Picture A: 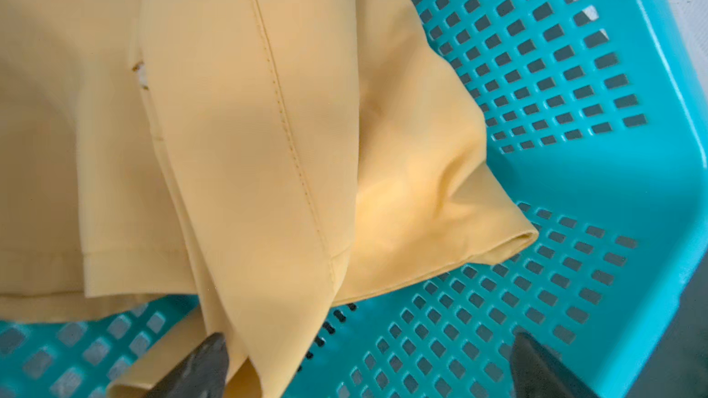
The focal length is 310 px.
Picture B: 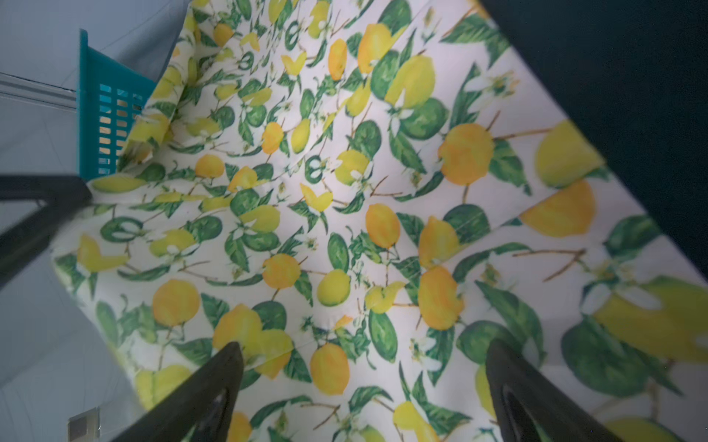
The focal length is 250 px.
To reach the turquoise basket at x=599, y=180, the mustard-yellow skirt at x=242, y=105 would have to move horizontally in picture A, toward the right.
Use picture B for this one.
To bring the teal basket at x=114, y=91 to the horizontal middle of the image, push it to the right.
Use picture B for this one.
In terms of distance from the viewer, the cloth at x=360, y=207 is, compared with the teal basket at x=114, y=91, closer.
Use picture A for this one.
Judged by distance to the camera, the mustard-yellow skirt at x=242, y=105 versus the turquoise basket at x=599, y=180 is closer.
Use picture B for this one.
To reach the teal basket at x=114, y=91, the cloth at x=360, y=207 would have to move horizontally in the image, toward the left.
